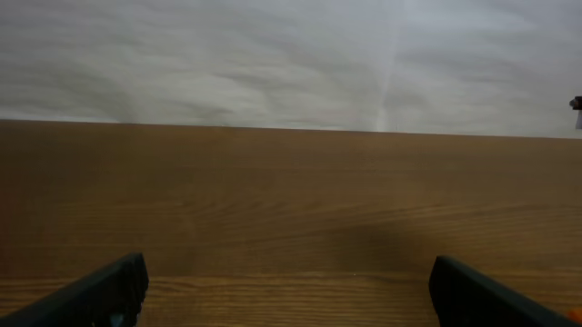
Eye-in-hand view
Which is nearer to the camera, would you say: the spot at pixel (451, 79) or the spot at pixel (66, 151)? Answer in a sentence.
It looks like the spot at pixel (66, 151) is nearer.
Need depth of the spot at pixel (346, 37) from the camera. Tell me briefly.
Approximately 55.8 cm.
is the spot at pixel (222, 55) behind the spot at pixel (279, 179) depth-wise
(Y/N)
Y
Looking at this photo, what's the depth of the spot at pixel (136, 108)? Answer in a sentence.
That's 59.0 cm.
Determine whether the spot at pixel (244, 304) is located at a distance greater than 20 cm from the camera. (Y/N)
Y
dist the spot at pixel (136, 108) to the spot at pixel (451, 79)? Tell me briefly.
~65.1 cm
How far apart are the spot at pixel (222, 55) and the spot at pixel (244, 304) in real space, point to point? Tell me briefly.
44.7 cm or so.
